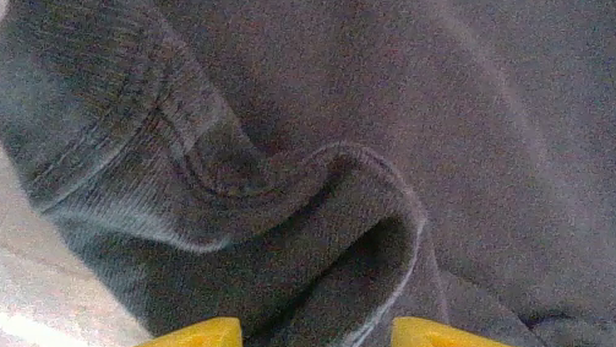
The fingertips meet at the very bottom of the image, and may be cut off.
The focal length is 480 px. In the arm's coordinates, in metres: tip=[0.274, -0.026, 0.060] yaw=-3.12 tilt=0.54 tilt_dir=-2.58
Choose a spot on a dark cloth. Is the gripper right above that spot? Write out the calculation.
Dark cloth: pixel (332, 270)
Where the gripper would land: (273, 298)
Offset right in the picture ≈ 0.015 m
Offset up in the picture ≈ 0.005 m
Picture right, in the arm's axes = (cos(yaw), sin(yaw)) = (cos(-3.12), sin(-3.12)) = (-1.000, -0.022)
Picture up, in the arm's axes = (-sin(yaw), cos(yaw)) = (0.022, -1.000)
Move = offset right × picture right + offset up × picture up = 0.015 × (-1.000, -0.022) + 0.005 × (0.022, -1.000) = (-0.015, -0.005) m
New position = tip + move = (0.274, -0.026) + (-0.015, -0.005) = (0.259, -0.031) m
Length of the move = √((-0.015)² + (-0.005)²) = 0.016 m
Lined up (within 0.02 m)? 0.016 < 0.02, so yes
